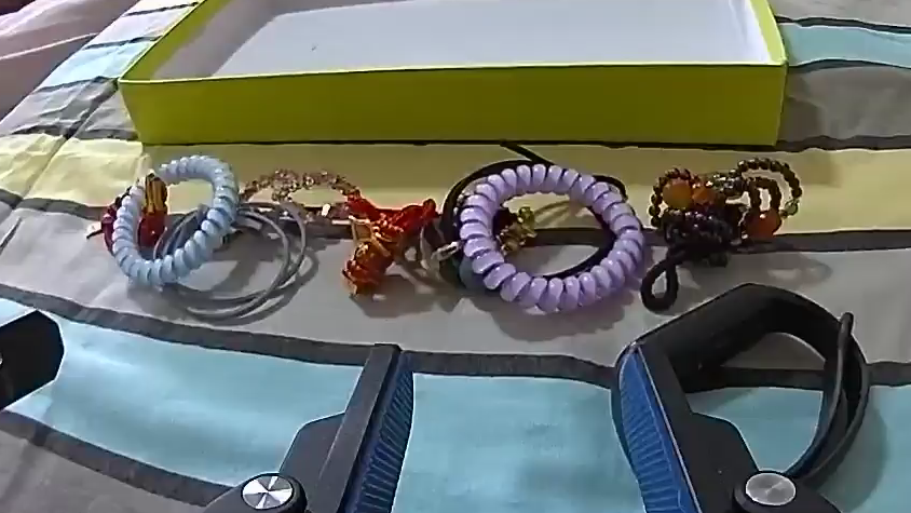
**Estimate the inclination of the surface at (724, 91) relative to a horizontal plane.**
88°

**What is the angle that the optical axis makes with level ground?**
45°

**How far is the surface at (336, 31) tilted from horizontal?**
2°

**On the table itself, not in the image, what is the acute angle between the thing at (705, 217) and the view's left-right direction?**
19°

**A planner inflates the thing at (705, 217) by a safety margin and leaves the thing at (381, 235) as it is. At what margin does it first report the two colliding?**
2.5 inches

